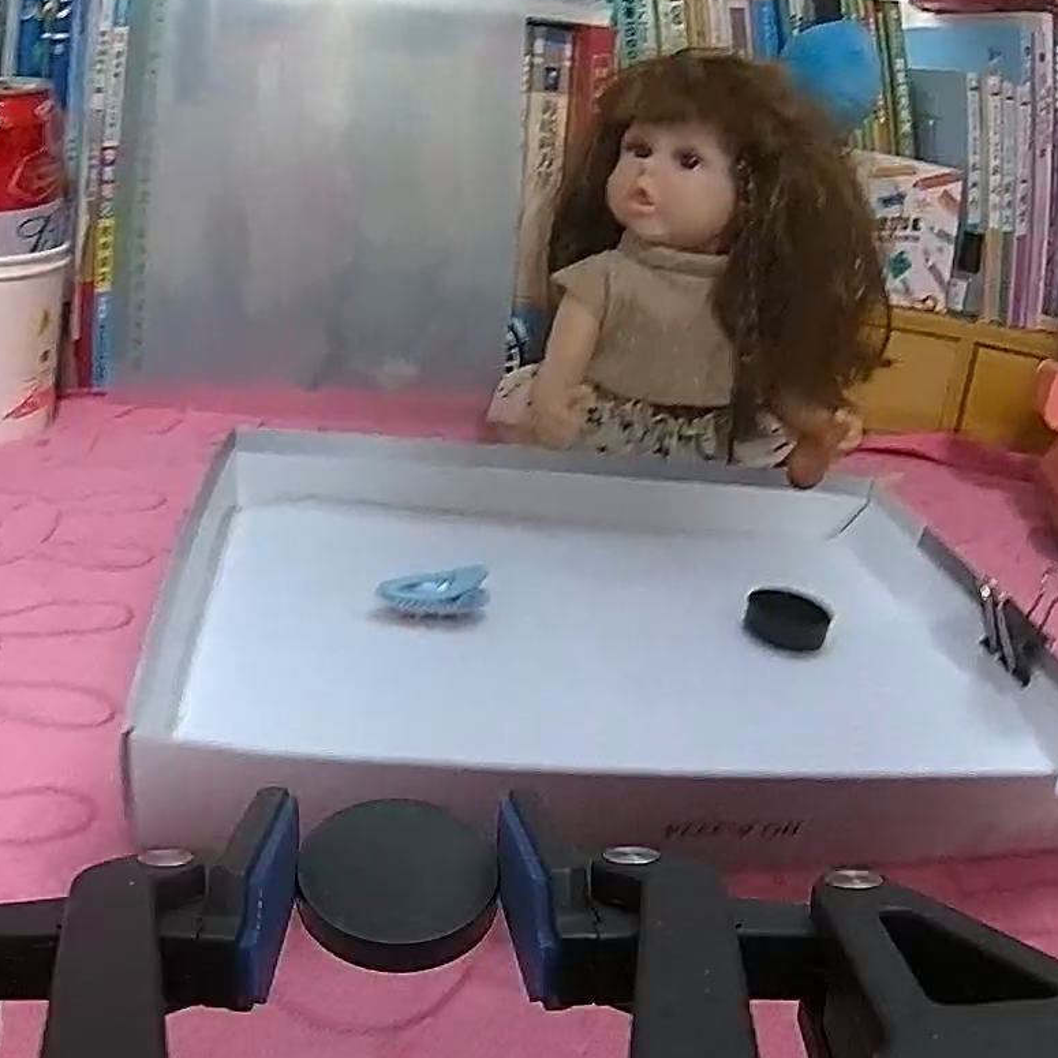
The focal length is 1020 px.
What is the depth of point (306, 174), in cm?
54.0
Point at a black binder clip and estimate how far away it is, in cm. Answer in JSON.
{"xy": [1008, 635], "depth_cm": 32.9}
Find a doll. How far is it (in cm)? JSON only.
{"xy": [698, 279], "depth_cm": 48.4}
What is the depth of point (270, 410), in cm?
55.2
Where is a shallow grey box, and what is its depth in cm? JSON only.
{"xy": [683, 812], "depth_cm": 24.2}
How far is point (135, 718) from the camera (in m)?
0.236
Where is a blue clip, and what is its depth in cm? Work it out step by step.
Pixel: (434, 589)
Endpoints: (383, 600), (485, 589)
Size in the image = sqrt((485 - 383)^2 + (600 - 589)^2) = 103 px
Physical size: about 3.6 cm
Depth = focal length * physical size / size in the image = 1020 * 3.6 / 103 = 35.7 cm
